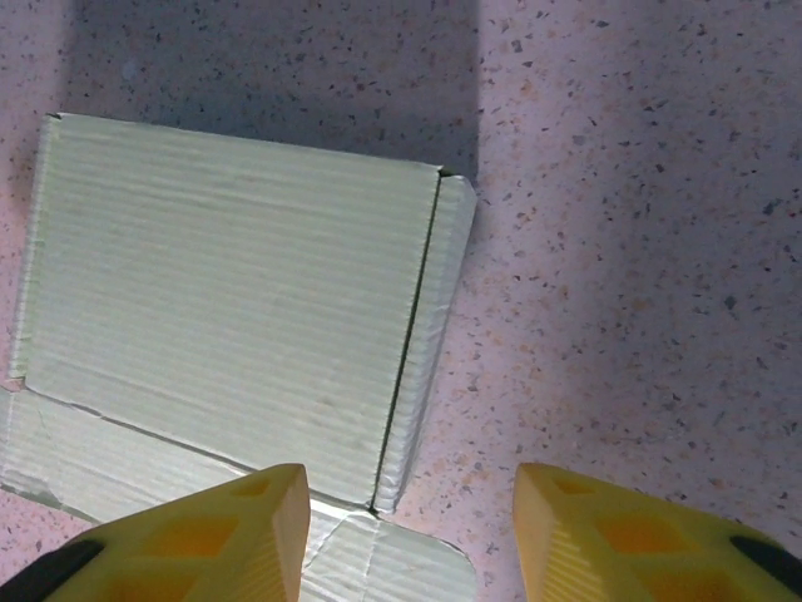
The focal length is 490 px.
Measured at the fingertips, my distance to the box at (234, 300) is 0.09 m.
